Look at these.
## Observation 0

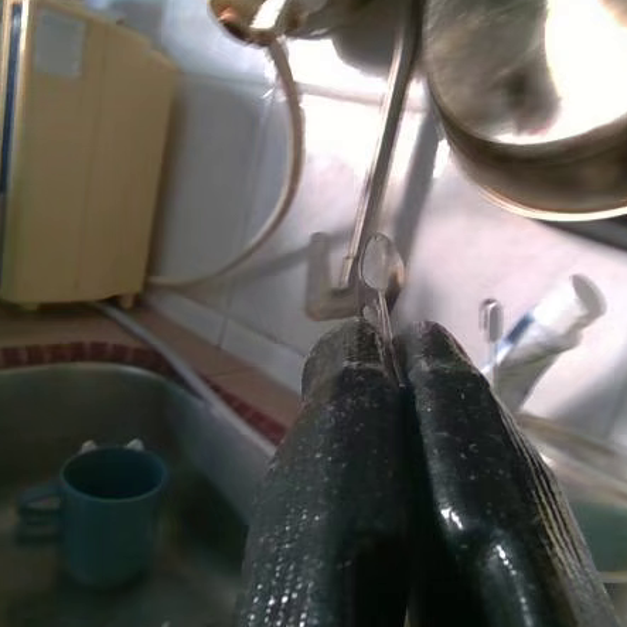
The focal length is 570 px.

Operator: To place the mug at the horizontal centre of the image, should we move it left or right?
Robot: Right.
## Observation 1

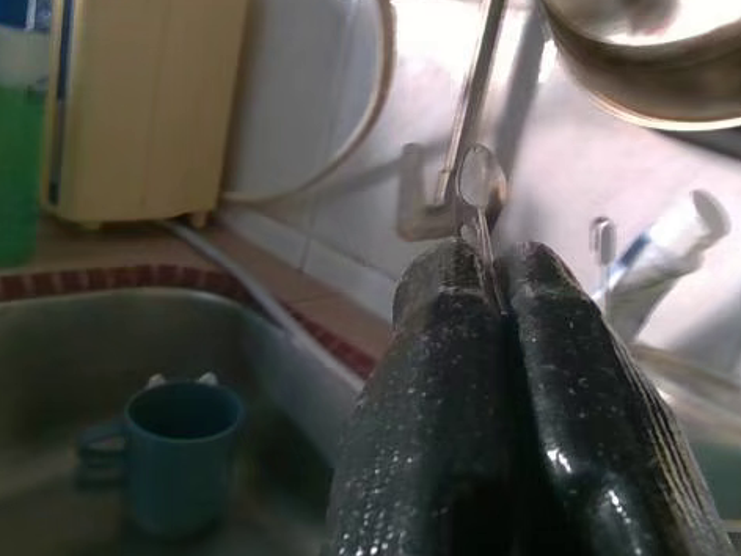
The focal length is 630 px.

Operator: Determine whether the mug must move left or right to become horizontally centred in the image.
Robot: Right.
